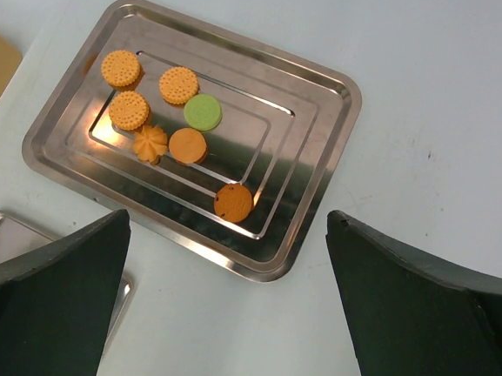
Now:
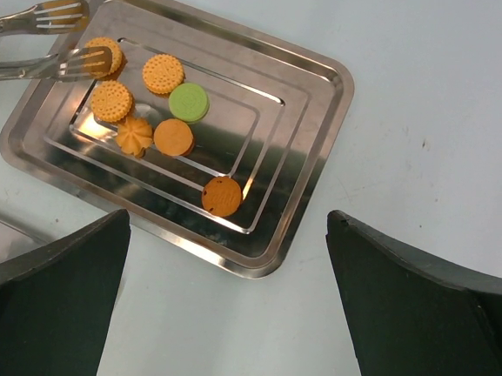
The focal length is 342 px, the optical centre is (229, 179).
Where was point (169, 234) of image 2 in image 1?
[182, 238]
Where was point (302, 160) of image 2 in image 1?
[311, 169]
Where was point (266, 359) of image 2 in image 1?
[274, 362]
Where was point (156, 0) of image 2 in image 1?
[173, 16]
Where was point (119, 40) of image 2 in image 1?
[138, 53]
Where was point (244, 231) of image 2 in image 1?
[254, 236]
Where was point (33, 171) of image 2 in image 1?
[53, 175]
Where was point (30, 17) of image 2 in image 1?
moved
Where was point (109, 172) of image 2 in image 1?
[125, 178]
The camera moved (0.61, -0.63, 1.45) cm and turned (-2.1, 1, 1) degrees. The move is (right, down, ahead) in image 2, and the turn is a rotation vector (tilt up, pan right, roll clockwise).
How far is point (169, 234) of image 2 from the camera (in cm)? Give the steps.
Same point in image 1: (182, 238)
Lens distortion: small
With the camera's turn undone = (182, 238) rotated by (2.1, -1, -1) degrees = (177, 226)
Disparity in x = 177 − 169 = 8 px, too small to triangulate
Estimated depth ≈ 35.3 cm
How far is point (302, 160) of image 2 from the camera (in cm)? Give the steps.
Same point in image 1: (311, 169)
Lens distortion: small
With the camera's turn undone = (311, 169) rotated by (2.1, -1, -1) degrees = (305, 155)
Disparity in y = 155 − 160 = -5 px, too small to triangulate
Estimated depth ≈ 36.9 cm
